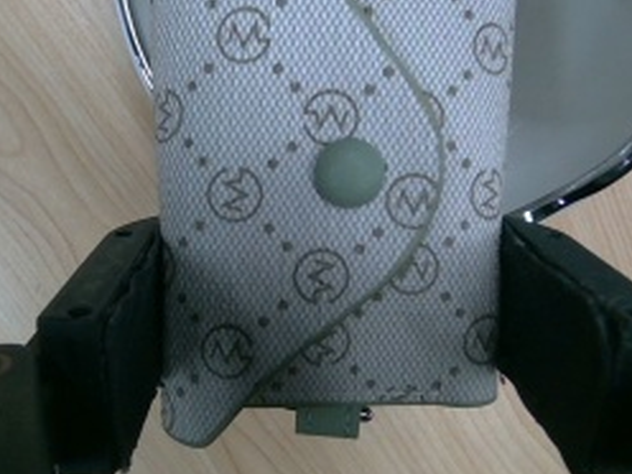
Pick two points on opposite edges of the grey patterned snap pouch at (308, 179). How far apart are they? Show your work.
Actual span: about 4.9 cm
Opposite edges: (161, 179), (500, 179)
Span in pixels = 500 - 161 = 339 px
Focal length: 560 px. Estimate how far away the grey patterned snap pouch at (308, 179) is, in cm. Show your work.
Depth = focal length * actual span / span in pixels = 560 * 4.9 / 339 = 8.1 cm
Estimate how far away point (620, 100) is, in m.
0.120
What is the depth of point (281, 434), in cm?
22.9
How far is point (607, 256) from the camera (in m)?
0.239
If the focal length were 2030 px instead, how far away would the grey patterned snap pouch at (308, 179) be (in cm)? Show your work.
Depth = focal length * actual span / span in pixels = 2030 * 4.9 / 339 = 29.3 cm
